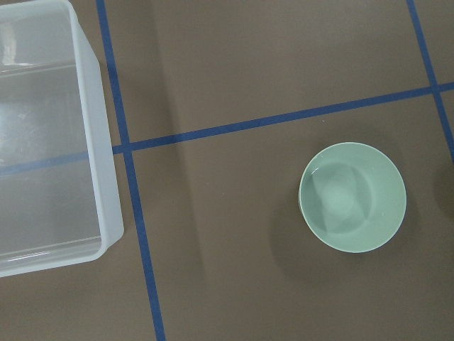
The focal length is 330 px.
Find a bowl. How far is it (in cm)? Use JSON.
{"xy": [352, 197], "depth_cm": 39.8}
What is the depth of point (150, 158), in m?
0.39
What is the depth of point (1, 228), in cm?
36.9
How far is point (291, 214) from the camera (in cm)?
39.3
